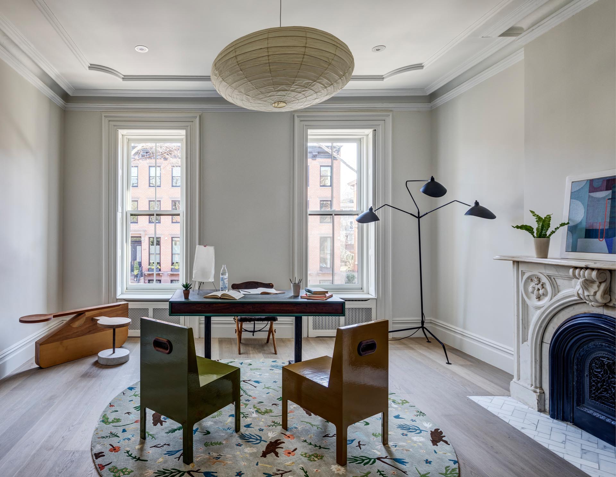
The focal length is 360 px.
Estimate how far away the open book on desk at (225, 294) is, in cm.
319.5
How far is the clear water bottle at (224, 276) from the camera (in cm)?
344.5
